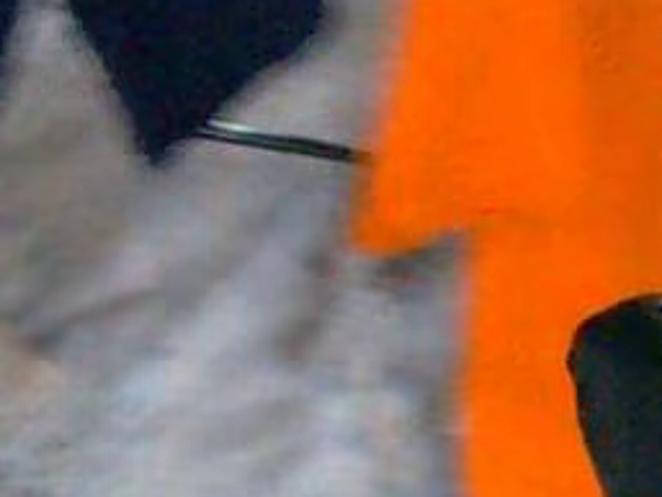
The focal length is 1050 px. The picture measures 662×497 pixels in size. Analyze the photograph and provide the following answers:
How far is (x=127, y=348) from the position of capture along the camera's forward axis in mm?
967

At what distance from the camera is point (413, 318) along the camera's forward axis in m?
1.003

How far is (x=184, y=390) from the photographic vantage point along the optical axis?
3.075 feet

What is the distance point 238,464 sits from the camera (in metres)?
0.888

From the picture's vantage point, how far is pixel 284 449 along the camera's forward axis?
0.900m

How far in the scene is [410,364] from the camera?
965 mm

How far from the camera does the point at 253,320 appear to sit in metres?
0.995

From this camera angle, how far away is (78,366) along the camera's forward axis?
95.1 centimetres

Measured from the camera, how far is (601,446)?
0.350 ft

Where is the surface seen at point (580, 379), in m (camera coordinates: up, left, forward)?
(-0.014, -0.025, 0.112)
